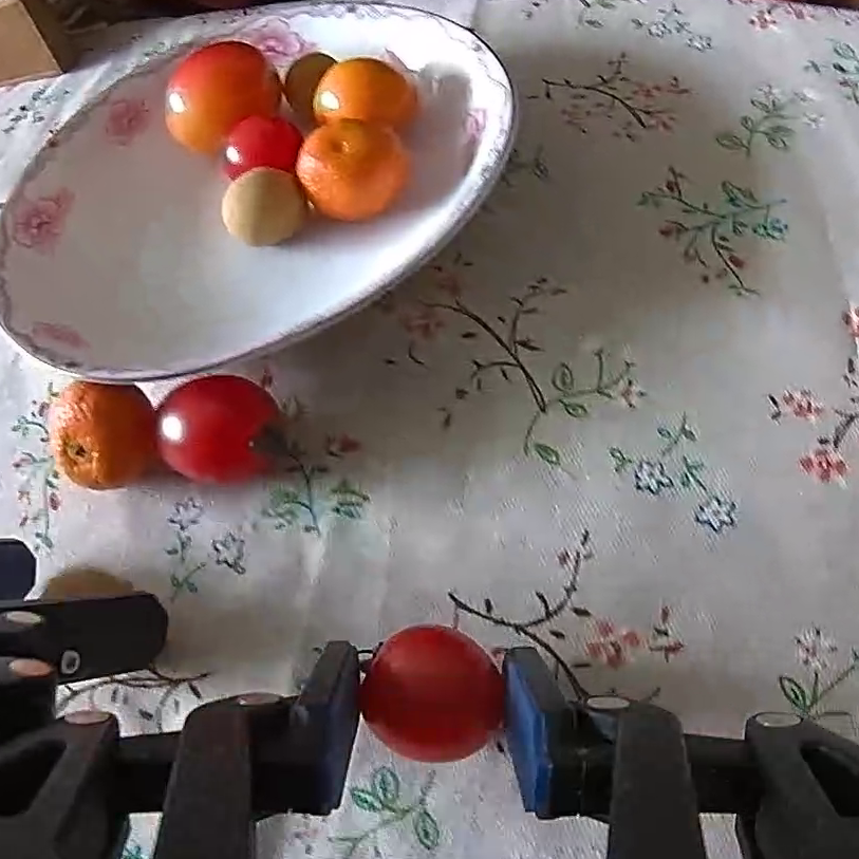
Operator: If the robot exchanged the positions of the red fruit @ (263, 141) and the red tomato @ (428, 689), would the red fruit @ (263, 141) appear on the left or right of the red tomato @ (428, 689)?
Robot: right
Operator: If the red fruit @ (263, 141) and the red tomato @ (428, 689) traded places, would the red fruit @ (263, 141) end up to the left or right of the red tomato @ (428, 689)?
Robot: right
Operator: Does a band rising from the image's bottom edge touch the red fruit @ (263, 141) before it touches the red tomato @ (428, 689)?
Robot: no
